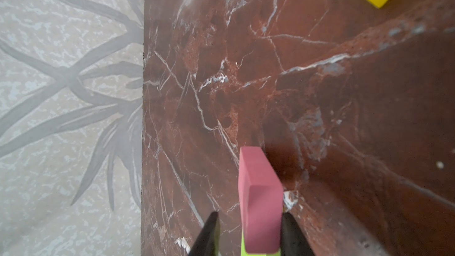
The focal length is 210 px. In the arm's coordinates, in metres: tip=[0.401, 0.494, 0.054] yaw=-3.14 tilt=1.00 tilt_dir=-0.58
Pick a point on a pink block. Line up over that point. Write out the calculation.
Pink block: at (259, 201)
Where the gripper would land: (250, 220)
Offset right in the picture ≈ 0.009 m
Offset up in the picture ≈ 0.012 m
Picture right, in the arm's axes = (cos(yaw), sin(yaw)) = (cos(-3.14), sin(-3.14)) = (-1.000, -0.002)
Picture up, in the arm's axes = (-sin(yaw), cos(yaw)) = (0.002, -1.000)
Move = offset right · picture right + offset up · picture up = 0.009 · (-1.000, -0.002) + 0.012 · (0.002, -1.000) = (-0.009, -0.012) m
Goal = tip + move = (0.401, 0.494) + (-0.009, -0.012) = (0.392, 0.482) m
Length of the move = √((-0.009)² + (-0.012)²) = 0.015 m
Lined up to begin with (within 0.02 m)? 0.015 < 0.02, so yes
